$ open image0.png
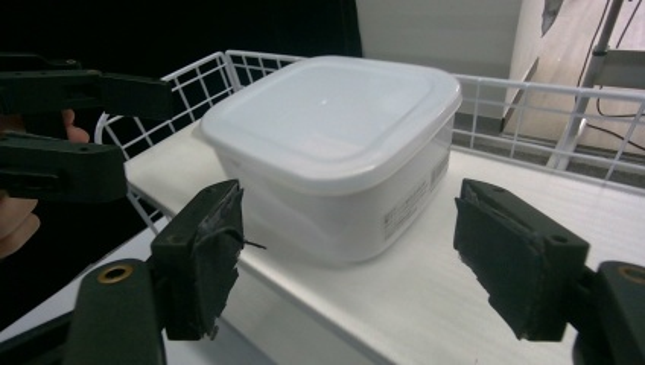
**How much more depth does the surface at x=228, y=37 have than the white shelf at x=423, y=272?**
102.6 cm

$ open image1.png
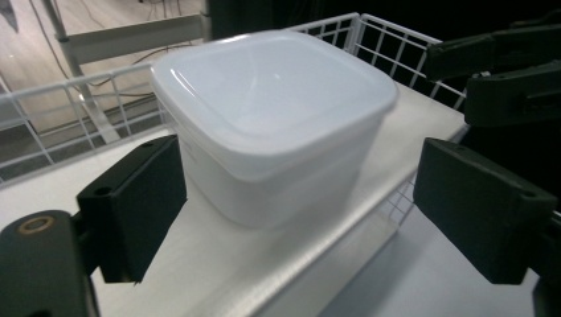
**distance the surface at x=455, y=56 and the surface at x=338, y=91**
9.0 cm

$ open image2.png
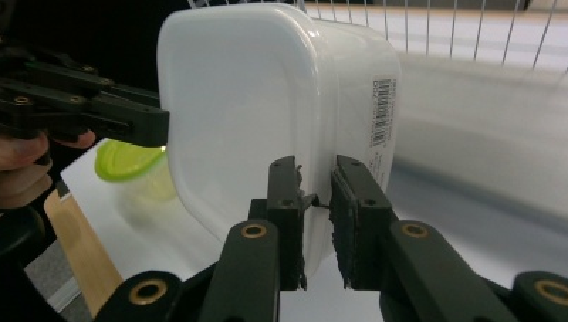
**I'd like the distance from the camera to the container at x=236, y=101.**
16.4 cm

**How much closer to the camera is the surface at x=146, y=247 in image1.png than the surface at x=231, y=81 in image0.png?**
28.9 cm

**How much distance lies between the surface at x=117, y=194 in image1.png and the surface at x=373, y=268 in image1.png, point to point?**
36.8 cm

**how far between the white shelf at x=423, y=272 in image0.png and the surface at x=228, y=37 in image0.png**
123.4 cm

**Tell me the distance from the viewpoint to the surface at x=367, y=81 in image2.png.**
13.3 cm

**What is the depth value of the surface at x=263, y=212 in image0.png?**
19.5 cm

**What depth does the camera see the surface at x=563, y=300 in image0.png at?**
6.8 cm

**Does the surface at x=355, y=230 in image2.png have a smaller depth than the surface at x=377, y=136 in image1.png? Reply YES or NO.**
YES

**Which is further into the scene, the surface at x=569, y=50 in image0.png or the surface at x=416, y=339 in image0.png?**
the surface at x=569, y=50 in image0.png

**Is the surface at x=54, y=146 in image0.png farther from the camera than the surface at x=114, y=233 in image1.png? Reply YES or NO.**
YES

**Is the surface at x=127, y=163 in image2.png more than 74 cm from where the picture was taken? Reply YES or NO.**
NO

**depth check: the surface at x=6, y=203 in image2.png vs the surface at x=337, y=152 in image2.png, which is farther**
the surface at x=6, y=203 in image2.png

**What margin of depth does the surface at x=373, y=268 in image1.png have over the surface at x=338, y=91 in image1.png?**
20.3 cm

